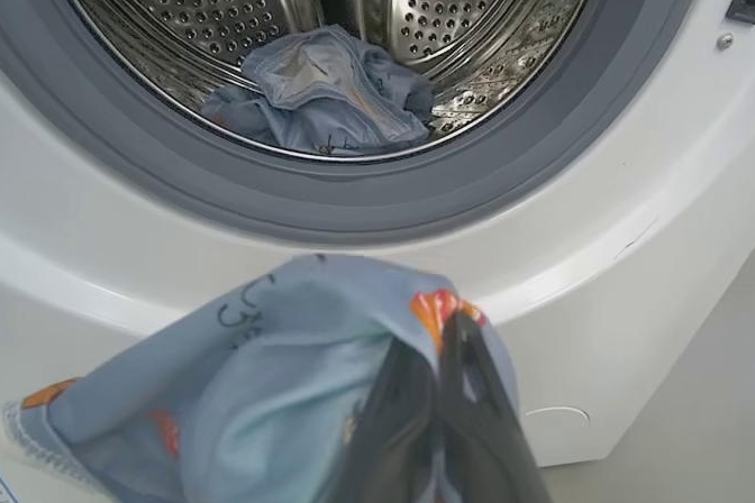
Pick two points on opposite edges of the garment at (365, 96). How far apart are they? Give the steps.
Real span: about 13.1 cm
Endpoints: (247, 75), (431, 109)
Span in pixels = sqrt((431 - 247)^2 + (109 - 75)^2) = 187 px
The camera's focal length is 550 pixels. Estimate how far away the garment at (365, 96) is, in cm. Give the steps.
Depth = focal length * real span / span in pixels = 550 * 13.1 / 187 = 38.5 cm
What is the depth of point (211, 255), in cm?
29.4
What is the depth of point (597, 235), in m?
0.34
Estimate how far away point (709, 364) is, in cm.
68.6
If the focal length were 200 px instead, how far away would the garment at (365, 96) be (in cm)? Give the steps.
Depth = focal length * real span / span in pixels = 200 * 13.1 / 187 = 14.0 cm
